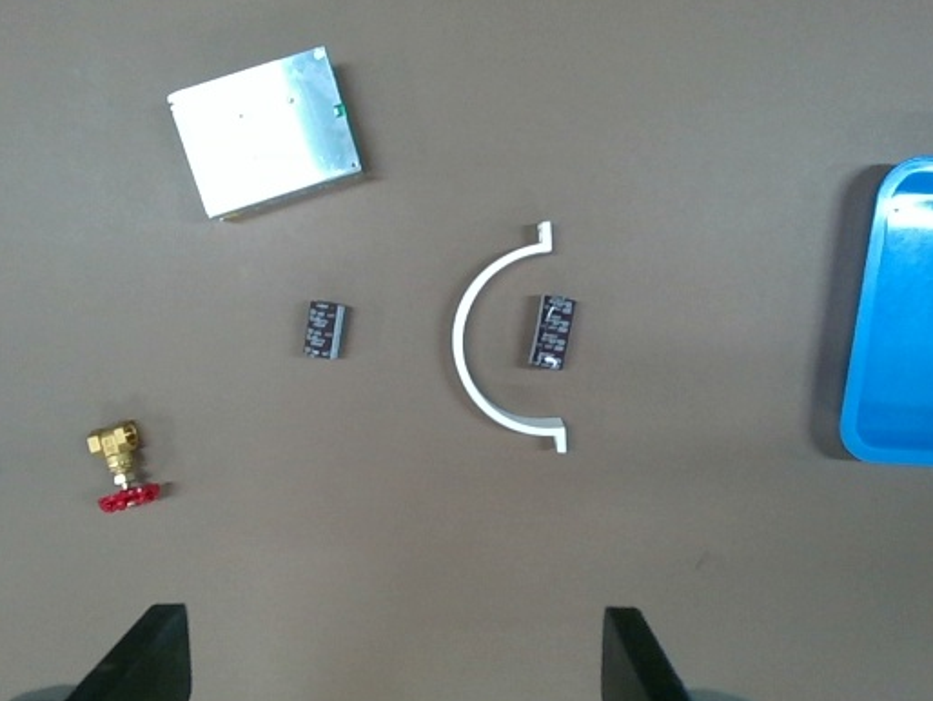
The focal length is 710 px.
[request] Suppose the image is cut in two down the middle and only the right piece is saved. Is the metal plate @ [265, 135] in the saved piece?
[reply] no
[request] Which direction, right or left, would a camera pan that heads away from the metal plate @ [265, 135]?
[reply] right
